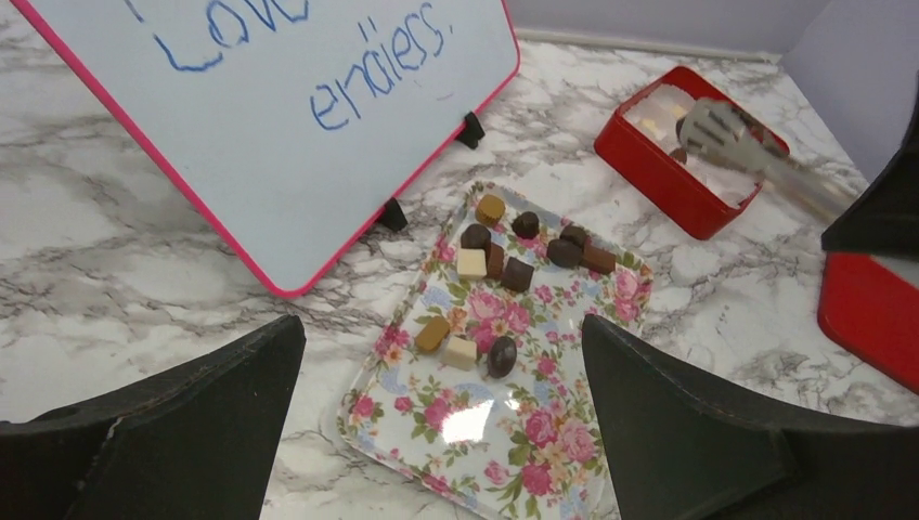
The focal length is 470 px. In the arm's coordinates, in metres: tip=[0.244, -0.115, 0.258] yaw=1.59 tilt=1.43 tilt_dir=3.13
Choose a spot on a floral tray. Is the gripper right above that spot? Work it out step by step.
Floral tray: at (495, 439)
Going straight down, the gripper lands at: (374, 454)
Error right in the picture ~ 0.097 m
Error up in the picture ~ 0.017 m
Picture right, in the arm's axes = (cos(yaw), sin(yaw)) = (cos(1.59), sin(1.59)) = (-0.019, 1.000)
Picture up, in the arm's axes = (-sin(yaw), cos(yaw)) = (-1.000, -0.019)
Move = error right * picture right + error up * picture up = 0.097 * (-0.019, 1.000) + 0.017 * (-1.000, -0.019) = (-0.019, 0.097) m
Target = tip + move = (0.244, -0.115) + (-0.019, 0.097) = (0.225, -0.018) m
Distance to move = sqrt((-0.019)**2 + 0.097**2) = 0.099 m
Lined up (within 0.02 m)? 0.099 >= 0.02, so no
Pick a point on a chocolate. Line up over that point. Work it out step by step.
Chocolate: at (525, 224)
Going straight down, the gripper lands at: (374, 454)
Error right in the picture ~ 0.129 m
Error up in the picture ~ 0.224 m
Picture right, in the arm's axes = (cos(yaw), sin(yaw)) = (cos(1.59), sin(1.59)) = (-0.019, 1.000)
Picture up, in the arm's axes = (-sin(yaw), cos(yaw)) = (-1.000, -0.019)
Move = error right * picture right + error up * picture up = 0.129 * (-0.019, 1.000) + 0.224 * (-1.000, -0.019) = (-0.226, 0.125) m
Target = tip + move = (0.244, -0.115) + (-0.226, 0.125) = (0.018, 0.010) m
Distance to move = sqrt((-0.226)**2 + 0.125**2) = 0.258 m
Already lined up (within 0.02 m)? 0.258 >= 0.02, so no
